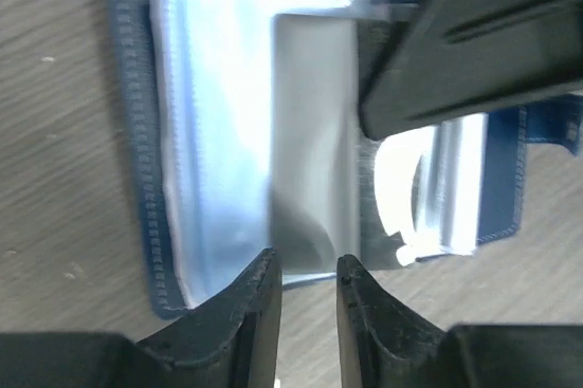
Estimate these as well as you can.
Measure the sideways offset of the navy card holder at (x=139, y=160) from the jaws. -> Left 2.0 inches.
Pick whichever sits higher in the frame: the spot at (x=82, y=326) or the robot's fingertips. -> The robot's fingertips.
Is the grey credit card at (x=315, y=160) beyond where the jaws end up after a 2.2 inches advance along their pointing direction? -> No.
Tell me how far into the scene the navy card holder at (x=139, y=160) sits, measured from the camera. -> 5.4 inches.
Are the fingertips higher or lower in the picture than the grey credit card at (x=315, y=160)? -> Lower.
